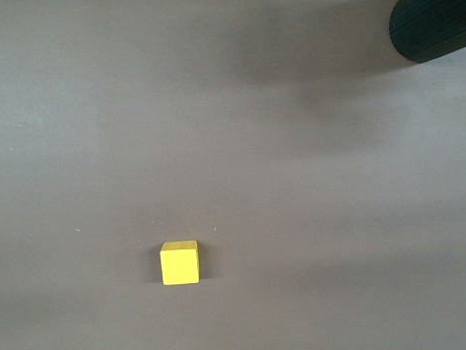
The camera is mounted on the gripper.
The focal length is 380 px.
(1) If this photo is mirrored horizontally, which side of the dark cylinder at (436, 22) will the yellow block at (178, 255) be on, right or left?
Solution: Right.
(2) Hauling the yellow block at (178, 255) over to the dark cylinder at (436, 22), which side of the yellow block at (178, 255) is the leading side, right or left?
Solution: Right.
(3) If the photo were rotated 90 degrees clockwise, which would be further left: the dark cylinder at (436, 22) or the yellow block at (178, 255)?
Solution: The yellow block.
